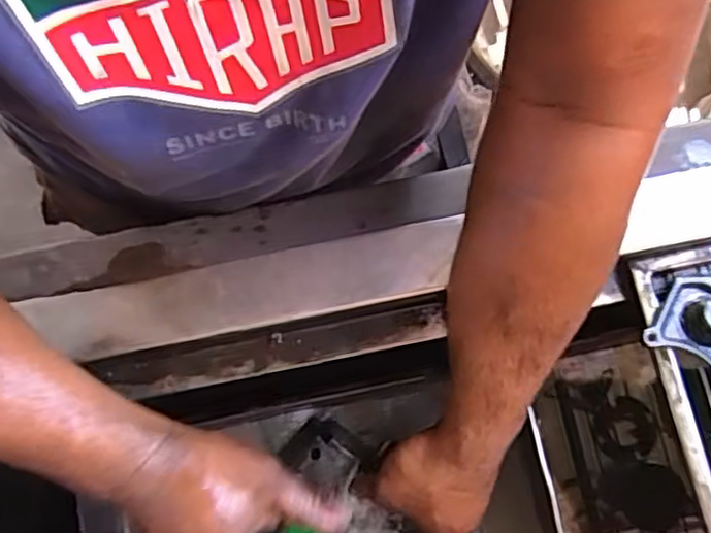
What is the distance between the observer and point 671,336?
1.511ft

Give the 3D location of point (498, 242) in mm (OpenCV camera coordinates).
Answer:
(81, -13, 396)

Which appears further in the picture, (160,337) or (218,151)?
(160,337)

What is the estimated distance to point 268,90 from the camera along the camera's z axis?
1.136ft

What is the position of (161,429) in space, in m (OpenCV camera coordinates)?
(-0.113, 0.095, 0.434)

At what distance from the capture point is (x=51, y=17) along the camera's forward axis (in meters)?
0.277

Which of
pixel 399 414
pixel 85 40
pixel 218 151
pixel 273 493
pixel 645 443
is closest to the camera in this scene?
pixel 85 40

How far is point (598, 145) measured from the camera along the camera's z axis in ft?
1.111

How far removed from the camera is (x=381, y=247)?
0.483 m

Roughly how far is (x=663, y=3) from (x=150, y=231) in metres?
0.350

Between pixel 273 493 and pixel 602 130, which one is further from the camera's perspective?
pixel 273 493

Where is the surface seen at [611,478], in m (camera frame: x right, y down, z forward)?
(0.288, 0.239, 0.791)

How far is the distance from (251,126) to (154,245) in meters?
0.158

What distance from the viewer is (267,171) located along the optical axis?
0.406 meters

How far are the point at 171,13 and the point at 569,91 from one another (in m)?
0.183

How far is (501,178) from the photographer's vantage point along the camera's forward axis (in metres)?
0.387

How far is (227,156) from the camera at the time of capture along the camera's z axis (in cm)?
38.7

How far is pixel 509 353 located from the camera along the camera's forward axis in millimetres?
422

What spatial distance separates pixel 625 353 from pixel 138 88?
0.504 metres

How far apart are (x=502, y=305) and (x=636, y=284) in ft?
0.418

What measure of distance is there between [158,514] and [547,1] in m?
0.346

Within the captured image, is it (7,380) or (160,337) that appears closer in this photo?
(7,380)

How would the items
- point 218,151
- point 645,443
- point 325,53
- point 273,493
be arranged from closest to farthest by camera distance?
point 325,53, point 218,151, point 273,493, point 645,443
